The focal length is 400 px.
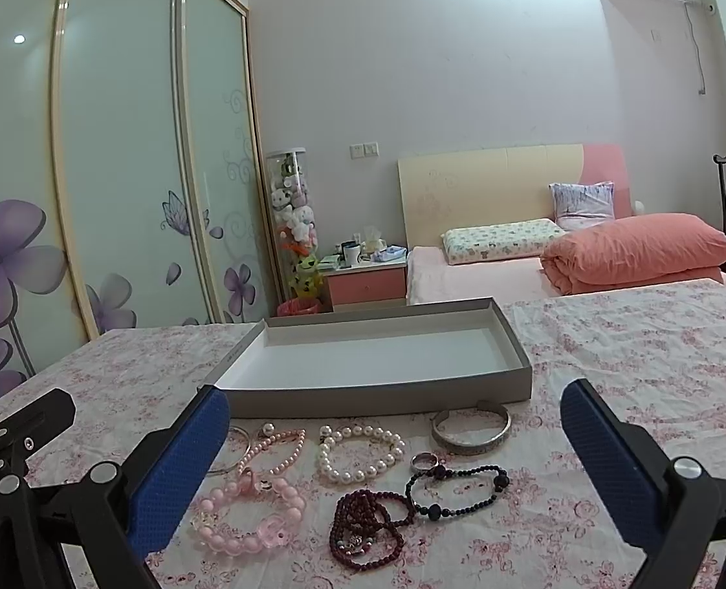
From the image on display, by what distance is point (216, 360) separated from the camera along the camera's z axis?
0.535m

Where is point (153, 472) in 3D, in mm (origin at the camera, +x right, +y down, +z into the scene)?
(-45, 38, 71)

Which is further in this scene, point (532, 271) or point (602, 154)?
point (602, 154)

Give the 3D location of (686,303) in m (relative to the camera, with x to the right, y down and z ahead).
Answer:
(0.467, 0.021, 0.440)

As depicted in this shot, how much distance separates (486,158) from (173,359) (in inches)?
85.11

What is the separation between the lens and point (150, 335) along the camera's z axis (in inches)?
26.64

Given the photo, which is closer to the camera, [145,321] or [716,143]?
[145,321]

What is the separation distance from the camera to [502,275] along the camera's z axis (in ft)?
5.608

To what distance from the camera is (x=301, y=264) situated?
7.882 feet

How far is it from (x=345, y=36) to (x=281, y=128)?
2.403ft

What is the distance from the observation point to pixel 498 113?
7.158ft

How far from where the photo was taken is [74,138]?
963 millimetres

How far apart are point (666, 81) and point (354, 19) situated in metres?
2.234

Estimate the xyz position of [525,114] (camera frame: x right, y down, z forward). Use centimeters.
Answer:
(100.2, -112.1, 215.5)

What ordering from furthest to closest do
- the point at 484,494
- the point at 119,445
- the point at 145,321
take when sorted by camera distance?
the point at 145,321, the point at 119,445, the point at 484,494

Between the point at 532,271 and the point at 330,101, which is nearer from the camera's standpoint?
the point at 532,271

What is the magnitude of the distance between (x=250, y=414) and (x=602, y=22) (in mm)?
2985

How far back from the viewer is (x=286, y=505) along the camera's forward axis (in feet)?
0.847

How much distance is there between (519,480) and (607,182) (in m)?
2.471

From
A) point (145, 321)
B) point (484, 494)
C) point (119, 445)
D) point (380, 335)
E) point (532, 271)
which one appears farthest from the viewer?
point (532, 271)

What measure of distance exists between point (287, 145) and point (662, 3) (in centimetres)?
300.2

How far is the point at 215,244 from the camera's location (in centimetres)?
187.7

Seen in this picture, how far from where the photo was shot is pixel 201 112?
68.80 inches
